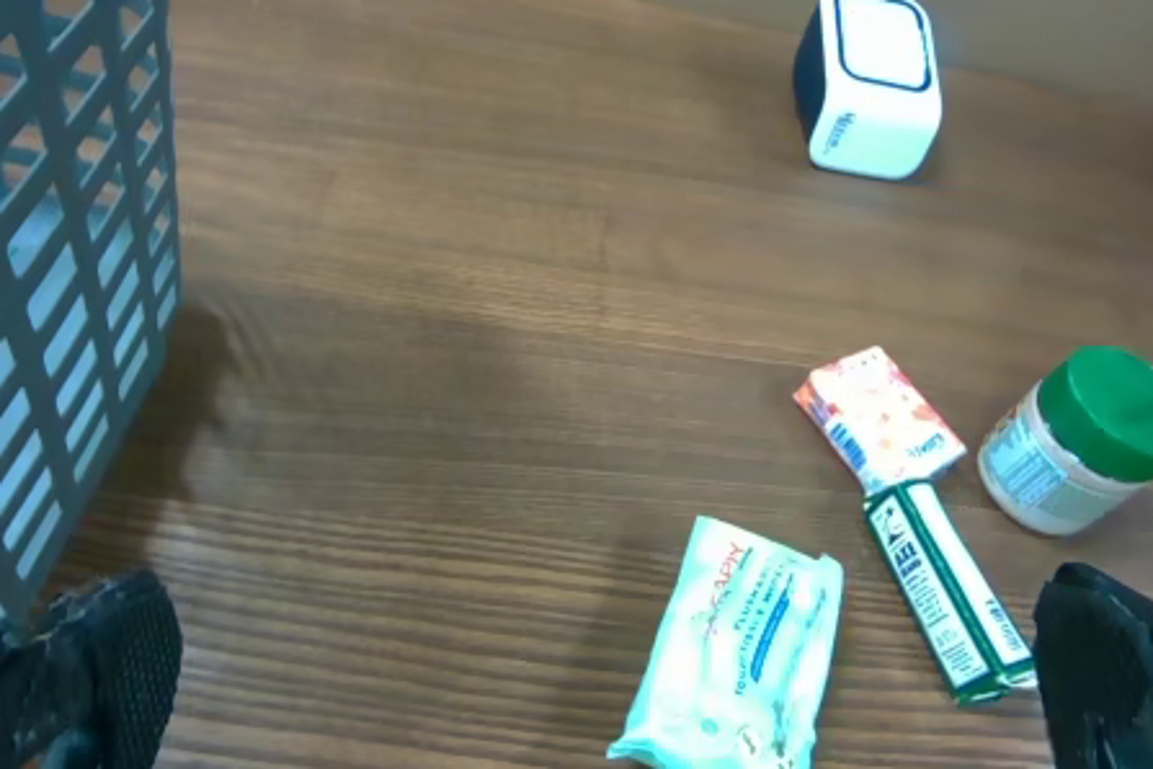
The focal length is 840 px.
Is the green packet too wide to go between the gripper's fingers at their full opening of 20 mm? Return JSON.
Answer: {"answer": true}
Versus the jar, is the bag at <720, 723> further right or further left in the image? Return JSON.
Answer: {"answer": "left"}
Relative to the green packet, is the jar up or down in the image? Return JSON.
Answer: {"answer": "up"}
